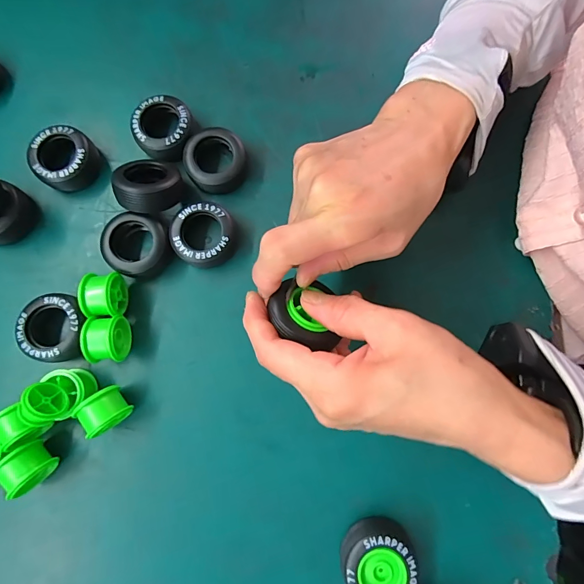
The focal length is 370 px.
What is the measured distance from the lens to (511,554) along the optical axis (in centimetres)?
25.6

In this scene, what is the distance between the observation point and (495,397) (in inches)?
6.67

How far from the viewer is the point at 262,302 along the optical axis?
0.22 m

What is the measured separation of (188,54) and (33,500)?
379 mm

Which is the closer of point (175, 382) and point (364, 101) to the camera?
point (175, 382)

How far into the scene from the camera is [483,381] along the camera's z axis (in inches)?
6.71

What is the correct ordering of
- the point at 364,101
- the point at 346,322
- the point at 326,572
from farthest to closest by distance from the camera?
1. the point at 364,101
2. the point at 326,572
3. the point at 346,322

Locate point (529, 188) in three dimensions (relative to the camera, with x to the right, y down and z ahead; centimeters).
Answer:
(18.1, -8.0, 27.7)

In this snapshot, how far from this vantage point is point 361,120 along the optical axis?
321 mm

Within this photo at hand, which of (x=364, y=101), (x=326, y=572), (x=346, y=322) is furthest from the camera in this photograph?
(x=364, y=101)

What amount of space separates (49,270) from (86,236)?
0.04 meters

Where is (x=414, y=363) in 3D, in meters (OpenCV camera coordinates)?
(0.058, 0.033, 0.174)

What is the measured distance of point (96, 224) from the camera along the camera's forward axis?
30.3 centimetres

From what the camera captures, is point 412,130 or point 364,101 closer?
point 412,130

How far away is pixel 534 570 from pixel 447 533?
6.0 centimetres

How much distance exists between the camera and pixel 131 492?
0.27 m

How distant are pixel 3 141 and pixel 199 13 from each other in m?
0.21

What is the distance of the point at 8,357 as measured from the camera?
0.959 ft

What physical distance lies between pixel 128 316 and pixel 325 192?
0.19 metres

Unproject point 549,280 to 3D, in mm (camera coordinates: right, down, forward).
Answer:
(198, -9, 279)

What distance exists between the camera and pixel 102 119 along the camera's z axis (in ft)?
1.04

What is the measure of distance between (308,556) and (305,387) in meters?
0.16

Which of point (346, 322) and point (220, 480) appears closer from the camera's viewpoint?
point (346, 322)
